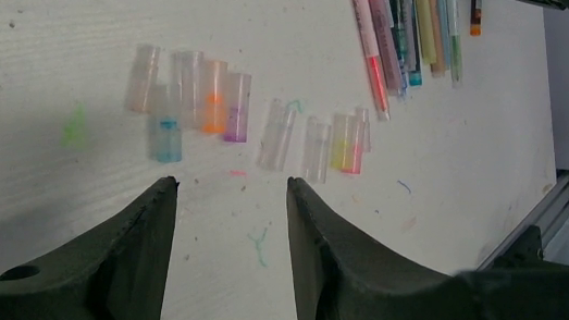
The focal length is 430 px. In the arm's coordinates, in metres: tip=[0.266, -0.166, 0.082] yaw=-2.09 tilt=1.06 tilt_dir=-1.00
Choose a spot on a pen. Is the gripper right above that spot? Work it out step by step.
Pen: pixel (370, 46)
Going straight down, the gripper lands at: (140, 167)
Gap right in the image ~ 0.183 m
Gap up in the image ~ 0.083 m
Image right, in the arm's axes = (cos(yaw), sin(yaw)) = (cos(-2.09), sin(-2.09)) = (-0.496, -0.868)
Image up, in the arm's axes = (-sin(yaw), cos(yaw)) = (0.868, -0.496)
Move = gap right * image right + gap up * image up = 0.183 * (-0.496, -0.868) + 0.083 * (0.868, -0.496) = (-0.019, -0.200) m
Target = tip + move = (0.266, -0.166) + (-0.019, -0.200) = (0.247, -0.366) m
Distance to move = sqrt((-0.019)**2 + (-0.200)**2) = 0.201 m
Lined up (within 0.02 m)? 0.201 >= 0.02, so no
